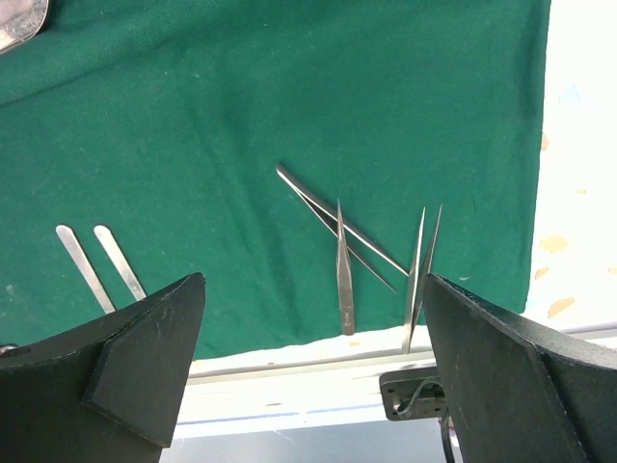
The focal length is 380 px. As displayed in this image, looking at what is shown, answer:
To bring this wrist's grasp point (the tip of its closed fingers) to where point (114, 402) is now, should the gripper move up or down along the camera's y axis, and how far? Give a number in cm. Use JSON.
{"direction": "down", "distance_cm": 1.9}

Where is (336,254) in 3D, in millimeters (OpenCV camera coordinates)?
(14, 11, 258)

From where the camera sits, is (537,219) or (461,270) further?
(461,270)

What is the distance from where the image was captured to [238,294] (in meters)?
0.29

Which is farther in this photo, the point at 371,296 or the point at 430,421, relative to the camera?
the point at 430,421

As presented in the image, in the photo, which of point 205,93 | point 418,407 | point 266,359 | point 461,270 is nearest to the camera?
point 205,93

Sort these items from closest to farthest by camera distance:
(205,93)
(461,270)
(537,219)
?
1. (205,93)
2. (537,219)
3. (461,270)

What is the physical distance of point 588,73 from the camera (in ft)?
0.63

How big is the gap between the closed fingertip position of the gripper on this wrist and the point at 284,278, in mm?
128

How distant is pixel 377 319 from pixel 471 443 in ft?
0.65

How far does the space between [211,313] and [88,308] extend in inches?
3.93

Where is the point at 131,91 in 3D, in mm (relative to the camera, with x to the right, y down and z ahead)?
(-98, -78, 200)

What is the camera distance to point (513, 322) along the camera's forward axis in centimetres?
9.3

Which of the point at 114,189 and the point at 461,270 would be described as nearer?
the point at 114,189

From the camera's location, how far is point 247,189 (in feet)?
0.77

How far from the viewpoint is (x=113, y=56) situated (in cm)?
19.0

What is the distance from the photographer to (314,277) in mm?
274

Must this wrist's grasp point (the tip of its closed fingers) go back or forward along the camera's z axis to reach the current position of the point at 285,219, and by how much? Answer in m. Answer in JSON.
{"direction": "forward", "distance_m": 0.096}

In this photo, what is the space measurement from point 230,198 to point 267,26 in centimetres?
10.0

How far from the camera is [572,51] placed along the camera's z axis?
186mm

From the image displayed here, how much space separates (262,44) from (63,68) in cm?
10.5

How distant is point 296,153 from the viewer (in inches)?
8.62

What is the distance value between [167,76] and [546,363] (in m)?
0.20

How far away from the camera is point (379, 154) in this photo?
0.22 meters

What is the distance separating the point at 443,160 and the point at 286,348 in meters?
0.20

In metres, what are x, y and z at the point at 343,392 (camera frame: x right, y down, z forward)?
(0.026, 0.149, 0.364)

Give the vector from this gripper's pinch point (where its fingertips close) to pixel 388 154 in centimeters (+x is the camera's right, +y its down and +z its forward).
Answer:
(4.3, -6.5, 6.9)
